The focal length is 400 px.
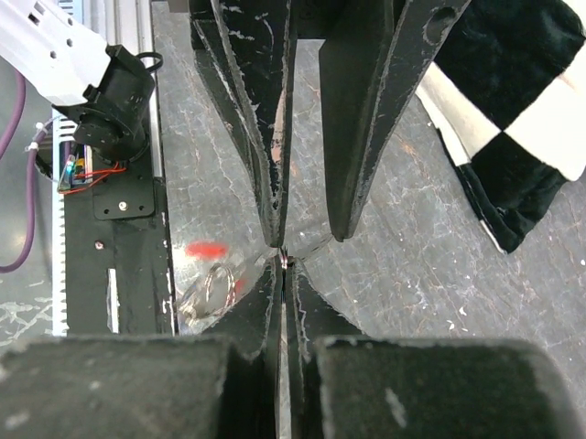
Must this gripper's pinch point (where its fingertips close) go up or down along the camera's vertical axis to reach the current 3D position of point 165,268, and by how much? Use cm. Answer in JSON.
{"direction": "down", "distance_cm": 4.0}

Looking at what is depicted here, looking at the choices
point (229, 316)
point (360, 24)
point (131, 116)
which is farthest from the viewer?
point (131, 116)

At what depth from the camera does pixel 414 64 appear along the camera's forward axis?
106 millimetres

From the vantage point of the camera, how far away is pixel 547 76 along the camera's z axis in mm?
438

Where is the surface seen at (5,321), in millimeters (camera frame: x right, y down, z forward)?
(-309, 110, 418)

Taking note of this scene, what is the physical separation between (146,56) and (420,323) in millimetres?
476

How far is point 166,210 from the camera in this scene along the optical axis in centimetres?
48.3

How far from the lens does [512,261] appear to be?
1.754ft

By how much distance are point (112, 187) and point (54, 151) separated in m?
0.091

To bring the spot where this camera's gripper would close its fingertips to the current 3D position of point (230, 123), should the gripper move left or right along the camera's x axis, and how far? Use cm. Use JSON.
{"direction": "left", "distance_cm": 2.1}

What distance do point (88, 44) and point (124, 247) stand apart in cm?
22.0

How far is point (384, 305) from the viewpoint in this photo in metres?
0.490

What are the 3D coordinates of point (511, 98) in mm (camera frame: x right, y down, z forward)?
(256, -142, 463)

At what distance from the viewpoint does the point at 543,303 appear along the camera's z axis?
52.4 centimetres

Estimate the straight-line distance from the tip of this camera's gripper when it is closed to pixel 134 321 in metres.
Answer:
0.352

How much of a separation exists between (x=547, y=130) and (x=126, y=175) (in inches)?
19.66

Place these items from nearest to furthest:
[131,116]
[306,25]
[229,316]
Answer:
[229,316], [306,25], [131,116]

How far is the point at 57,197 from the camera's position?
464mm

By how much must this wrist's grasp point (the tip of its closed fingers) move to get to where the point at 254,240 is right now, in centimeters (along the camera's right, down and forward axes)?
(-4.5, 0.9, 33.9)

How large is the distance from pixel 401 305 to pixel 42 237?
434mm

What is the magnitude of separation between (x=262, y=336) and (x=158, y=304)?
0.409m

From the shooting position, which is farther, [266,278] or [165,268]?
[165,268]

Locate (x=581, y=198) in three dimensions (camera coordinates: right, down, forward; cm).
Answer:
(42.4, -3.1, 58.1)

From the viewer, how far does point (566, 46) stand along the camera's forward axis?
0.418 metres

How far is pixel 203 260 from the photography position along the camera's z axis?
0.472 meters

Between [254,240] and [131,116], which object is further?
[254,240]

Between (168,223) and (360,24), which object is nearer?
(360,24)
